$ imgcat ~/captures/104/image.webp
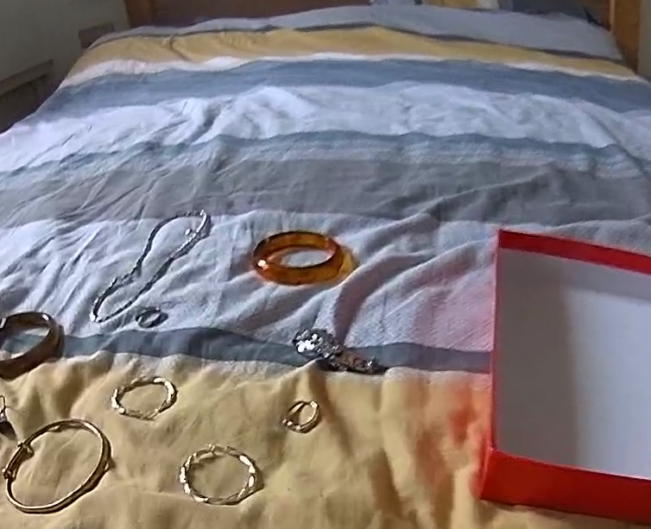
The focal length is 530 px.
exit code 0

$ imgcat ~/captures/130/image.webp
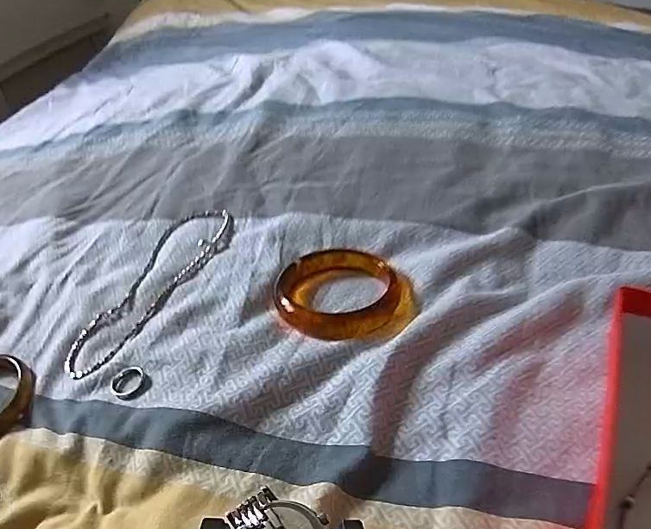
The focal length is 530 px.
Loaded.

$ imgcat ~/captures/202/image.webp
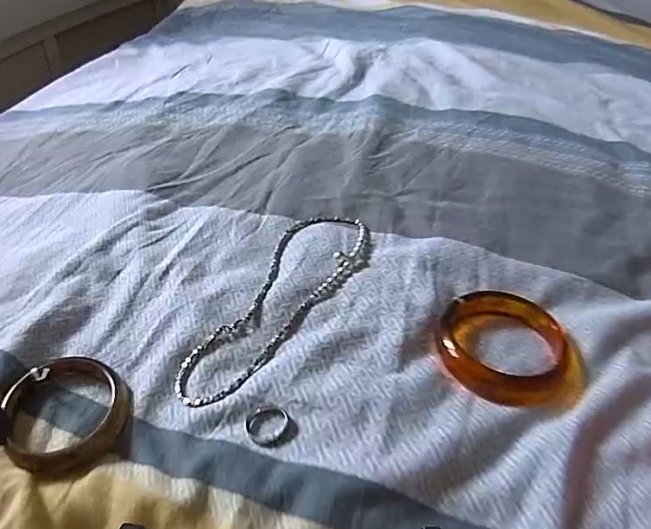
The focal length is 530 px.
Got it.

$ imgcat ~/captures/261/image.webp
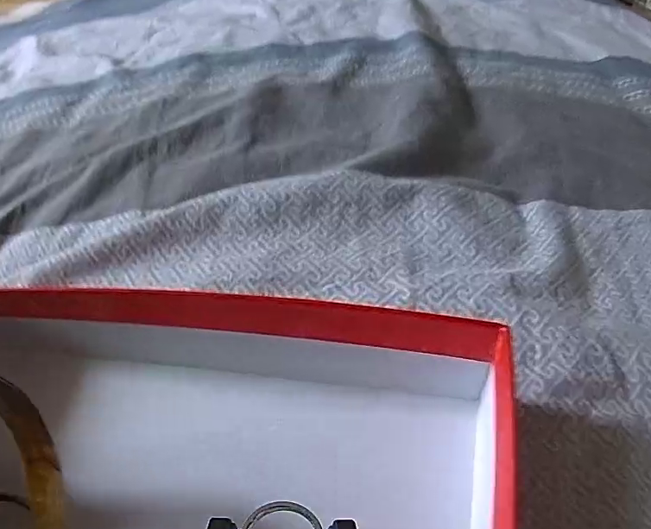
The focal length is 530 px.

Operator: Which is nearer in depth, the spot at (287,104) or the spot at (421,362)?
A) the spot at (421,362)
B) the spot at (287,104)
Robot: A) the spot at (421,362)
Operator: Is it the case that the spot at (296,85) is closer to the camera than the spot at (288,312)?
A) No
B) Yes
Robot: A) No
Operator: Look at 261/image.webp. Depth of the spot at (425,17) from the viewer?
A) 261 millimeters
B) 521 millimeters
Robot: B) 521 millimeters
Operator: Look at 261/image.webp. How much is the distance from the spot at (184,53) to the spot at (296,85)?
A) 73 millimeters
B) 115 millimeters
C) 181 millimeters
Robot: C) 181 millimeters
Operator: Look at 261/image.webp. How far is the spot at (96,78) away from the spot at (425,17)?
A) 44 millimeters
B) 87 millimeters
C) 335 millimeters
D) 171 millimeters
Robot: C) 335 millimeters
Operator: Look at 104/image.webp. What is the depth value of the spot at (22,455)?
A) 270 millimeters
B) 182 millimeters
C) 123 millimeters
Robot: A) 270 millimeters
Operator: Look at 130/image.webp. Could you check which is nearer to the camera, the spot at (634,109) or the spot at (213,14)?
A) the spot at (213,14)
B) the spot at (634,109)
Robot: B) the spot at (634,109)
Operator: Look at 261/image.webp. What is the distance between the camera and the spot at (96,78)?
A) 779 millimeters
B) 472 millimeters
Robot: B) 472 millimeters
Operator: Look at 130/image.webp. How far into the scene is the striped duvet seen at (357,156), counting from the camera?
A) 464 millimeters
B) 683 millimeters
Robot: A) 464 millimeters
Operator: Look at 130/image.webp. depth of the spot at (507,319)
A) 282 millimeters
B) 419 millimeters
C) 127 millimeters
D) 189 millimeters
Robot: A) 282 millimeters
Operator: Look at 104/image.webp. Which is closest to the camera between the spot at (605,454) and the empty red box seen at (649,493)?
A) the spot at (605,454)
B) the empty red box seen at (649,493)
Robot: B) the empty red box seen at (649,493)
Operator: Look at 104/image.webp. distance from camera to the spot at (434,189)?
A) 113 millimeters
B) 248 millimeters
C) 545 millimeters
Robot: C) 545 millimeters
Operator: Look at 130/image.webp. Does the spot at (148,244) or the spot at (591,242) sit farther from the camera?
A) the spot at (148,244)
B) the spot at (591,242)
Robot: A) the spot at (148,244)
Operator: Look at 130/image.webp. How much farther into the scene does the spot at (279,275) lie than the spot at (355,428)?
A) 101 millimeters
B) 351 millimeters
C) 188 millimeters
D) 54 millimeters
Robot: A) 101 millimeters
